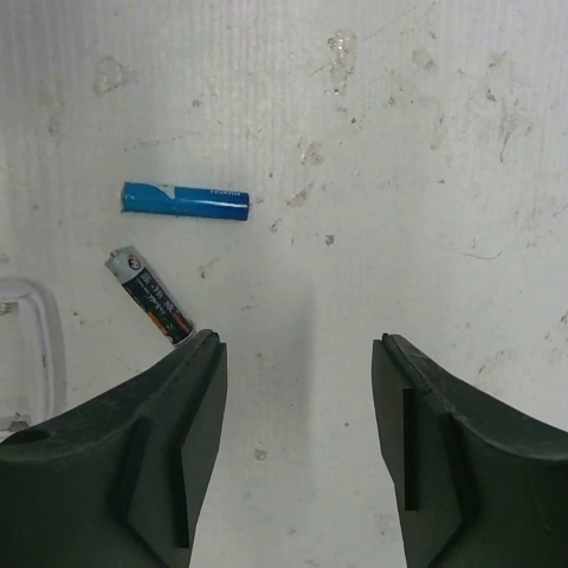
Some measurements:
Would 2.4 cm of travel straight ahead put the fingertips short of the dark battery at 126,263? Format: JSON
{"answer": true}
is the blue battery at 163,200 within 3 cm of the gripper fingertips, measured straight-line? Format: JSON
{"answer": false}
what side of the dark battery at 126,263 is the gripper on, horizontally speaking, in this image? Format: JSON
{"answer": "right"}
